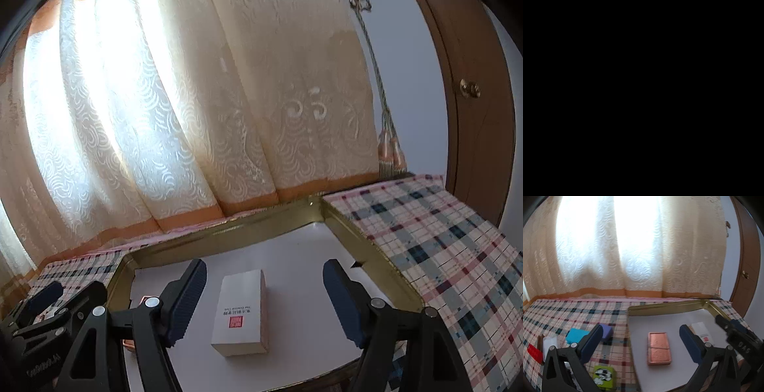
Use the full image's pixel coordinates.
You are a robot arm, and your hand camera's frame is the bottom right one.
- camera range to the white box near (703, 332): 7 inches
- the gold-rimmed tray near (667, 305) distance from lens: 10 inches
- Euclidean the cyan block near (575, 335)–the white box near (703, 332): 11 inches
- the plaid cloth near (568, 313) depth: 10 inches
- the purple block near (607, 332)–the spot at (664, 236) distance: 13 inches
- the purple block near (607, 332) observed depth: 7 inches
